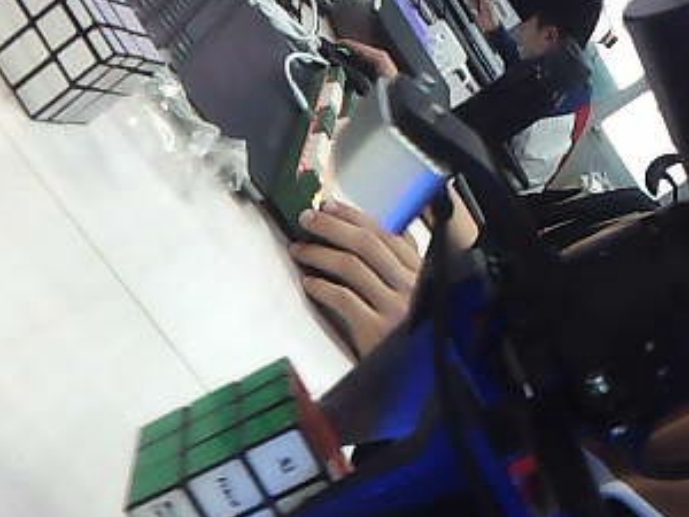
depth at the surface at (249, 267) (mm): 675
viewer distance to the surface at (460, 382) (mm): 271
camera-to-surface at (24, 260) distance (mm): 460
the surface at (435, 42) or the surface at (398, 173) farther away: surface at (435, 42)
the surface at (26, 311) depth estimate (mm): 439
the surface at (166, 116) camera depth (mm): 688
